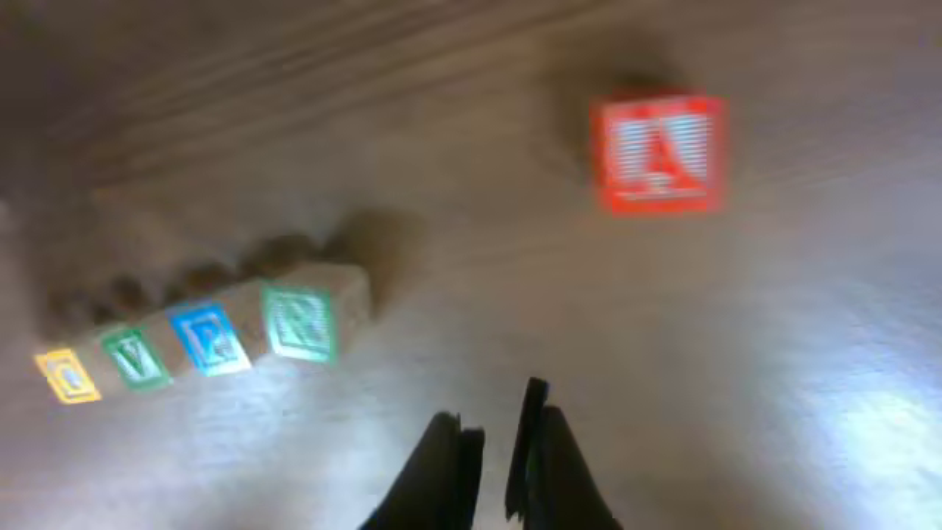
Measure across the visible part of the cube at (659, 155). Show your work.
Physical size ≈ 3.3 cm
Edge pixels: (658, 93), (661, 212)
Size in the image = √((661 − 658)² + (212 − 93)²) = 119 px
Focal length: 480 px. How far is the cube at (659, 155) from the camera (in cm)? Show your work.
Distance from the camera = focal length × physical size ÷ size in the image = 480 × 3.3 ÷ 119 = 13.3 cm
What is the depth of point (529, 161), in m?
0.170
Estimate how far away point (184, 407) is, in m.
0.268
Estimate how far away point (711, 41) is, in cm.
14.3
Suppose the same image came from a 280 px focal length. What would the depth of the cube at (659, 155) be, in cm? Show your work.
Distance from the camera = focal length × physical size ÷ size in the image = 280 × 3.3 ÷ 119 = 7.8 cm
